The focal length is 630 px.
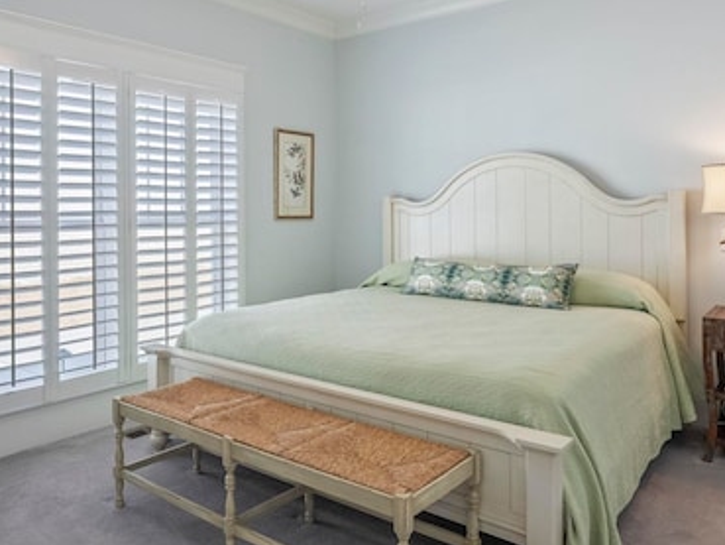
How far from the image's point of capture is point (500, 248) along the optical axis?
439 centimetres

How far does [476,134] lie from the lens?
14.9 ft

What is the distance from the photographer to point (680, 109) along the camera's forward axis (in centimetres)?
383

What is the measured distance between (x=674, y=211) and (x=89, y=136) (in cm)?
332

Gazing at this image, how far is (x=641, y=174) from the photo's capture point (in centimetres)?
398

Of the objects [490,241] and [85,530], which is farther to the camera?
[490,241]

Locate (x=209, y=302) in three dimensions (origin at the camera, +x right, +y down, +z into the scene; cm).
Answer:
(-102, 19, 413)

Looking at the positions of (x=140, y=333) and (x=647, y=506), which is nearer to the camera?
(x=647, y=506)

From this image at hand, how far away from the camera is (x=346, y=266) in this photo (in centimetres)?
523

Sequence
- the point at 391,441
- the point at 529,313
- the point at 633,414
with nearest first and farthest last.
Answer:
1. the point at 391,441
2. the point at 633,414
3. the point at 529,313

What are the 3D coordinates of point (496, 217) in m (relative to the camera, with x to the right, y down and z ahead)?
(0.89, -0.38, 4.39)

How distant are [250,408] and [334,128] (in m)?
3.16

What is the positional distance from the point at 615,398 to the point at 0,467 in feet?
9.23

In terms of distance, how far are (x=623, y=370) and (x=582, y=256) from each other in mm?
1483

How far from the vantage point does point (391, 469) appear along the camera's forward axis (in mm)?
2021

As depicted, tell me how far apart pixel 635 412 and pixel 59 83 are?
3.16 metres

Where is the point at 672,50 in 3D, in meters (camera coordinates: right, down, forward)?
(1.79, -1.30, 3.82)

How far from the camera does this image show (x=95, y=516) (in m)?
2.56

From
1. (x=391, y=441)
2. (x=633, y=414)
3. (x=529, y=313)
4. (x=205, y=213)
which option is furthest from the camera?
(x=205, y=213)

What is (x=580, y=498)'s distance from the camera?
6.93 feet

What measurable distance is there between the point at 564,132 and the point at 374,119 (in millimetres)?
1483

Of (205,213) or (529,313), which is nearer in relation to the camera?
(529,313)

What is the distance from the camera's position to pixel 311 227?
500 centimetres
